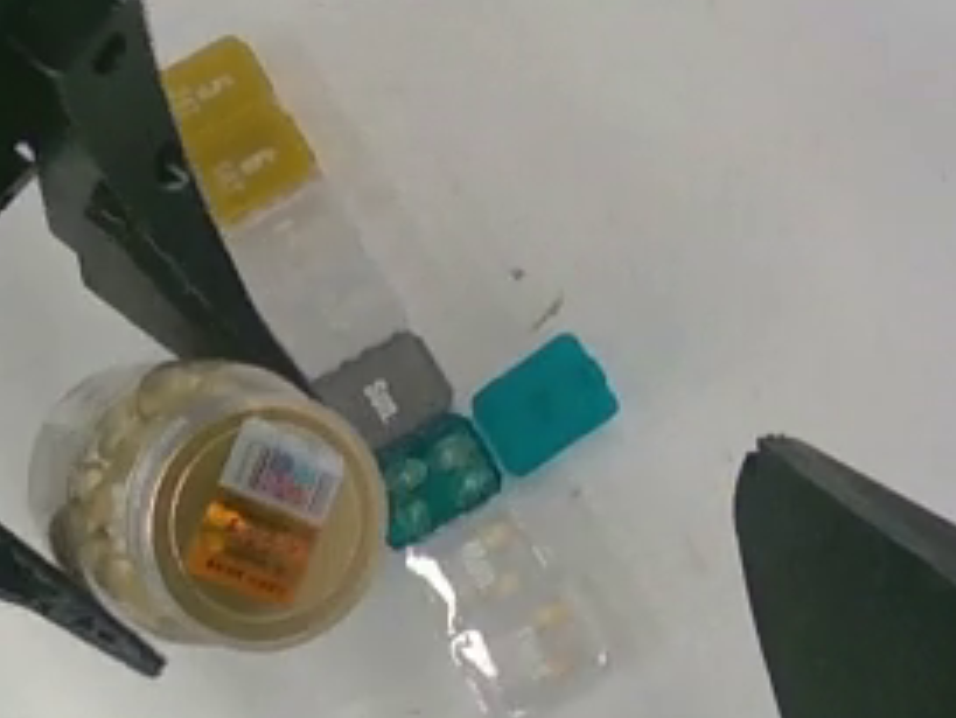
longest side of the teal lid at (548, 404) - 4 cm.
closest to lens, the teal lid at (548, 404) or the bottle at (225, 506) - The bottle.
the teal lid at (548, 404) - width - 3 cm.
